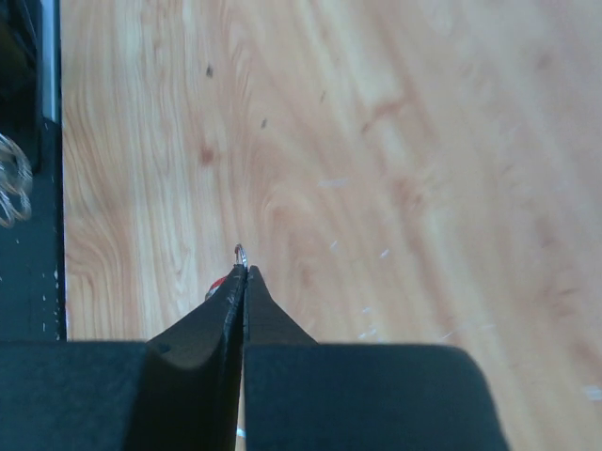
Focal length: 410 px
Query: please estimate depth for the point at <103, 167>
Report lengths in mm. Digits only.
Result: 310
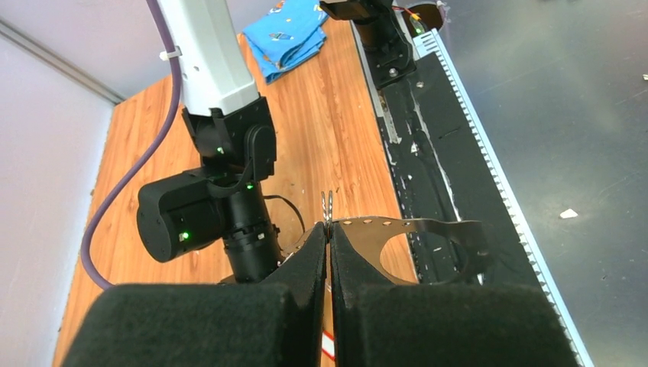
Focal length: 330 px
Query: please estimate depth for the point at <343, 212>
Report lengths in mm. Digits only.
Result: 471
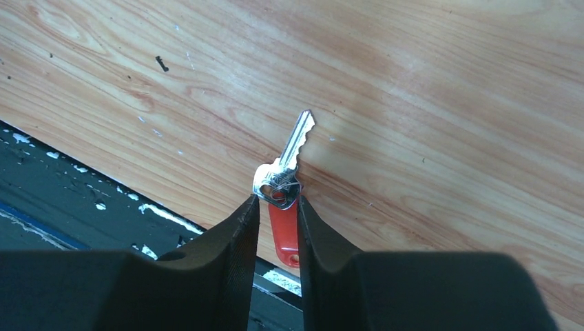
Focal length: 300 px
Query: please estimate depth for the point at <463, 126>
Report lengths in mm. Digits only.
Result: 130
